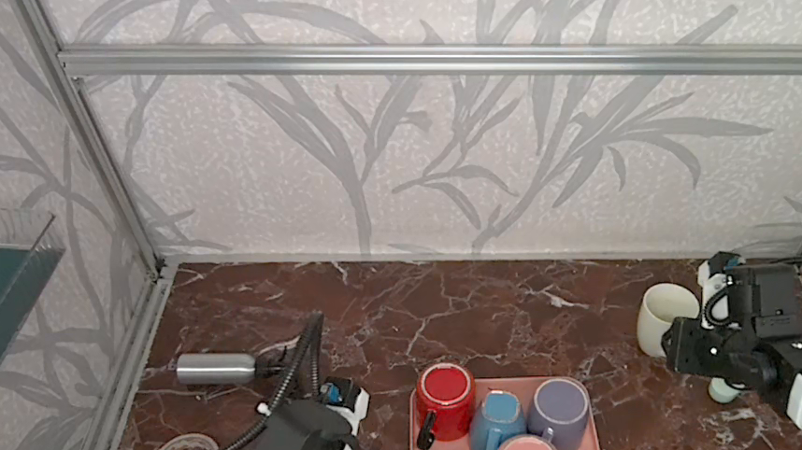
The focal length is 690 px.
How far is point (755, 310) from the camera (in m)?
0.69
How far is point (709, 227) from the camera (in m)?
1.25
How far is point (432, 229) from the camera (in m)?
1.23
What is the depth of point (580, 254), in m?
1.28
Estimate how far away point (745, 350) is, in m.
0.68
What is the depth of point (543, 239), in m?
1.26
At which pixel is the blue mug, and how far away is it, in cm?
(499, 414), 91.0 cm
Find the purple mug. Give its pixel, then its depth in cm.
(560, 404), 94.6 cm
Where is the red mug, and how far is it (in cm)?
(445, 388), 96.1 cm
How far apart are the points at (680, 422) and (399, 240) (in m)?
0.58
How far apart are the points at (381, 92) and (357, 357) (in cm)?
41.1
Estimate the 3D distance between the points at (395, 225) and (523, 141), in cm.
27.8
